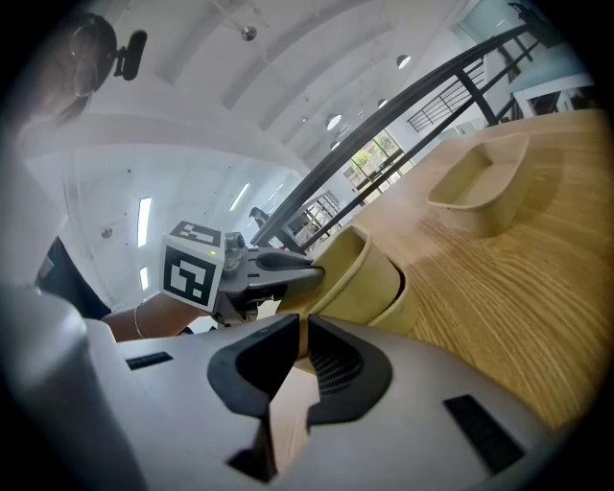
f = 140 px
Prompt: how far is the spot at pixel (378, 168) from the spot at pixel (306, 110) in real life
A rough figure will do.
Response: Approx. 16 feet

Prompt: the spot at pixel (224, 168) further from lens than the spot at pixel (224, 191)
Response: Nope

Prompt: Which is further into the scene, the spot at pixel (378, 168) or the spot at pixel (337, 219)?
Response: The spot at pixel (378, 168)

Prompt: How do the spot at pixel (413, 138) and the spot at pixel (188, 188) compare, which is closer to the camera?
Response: The spot at pixel (188, 188)

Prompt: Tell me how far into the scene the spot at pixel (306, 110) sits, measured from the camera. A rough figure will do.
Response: Approx. 12 feet

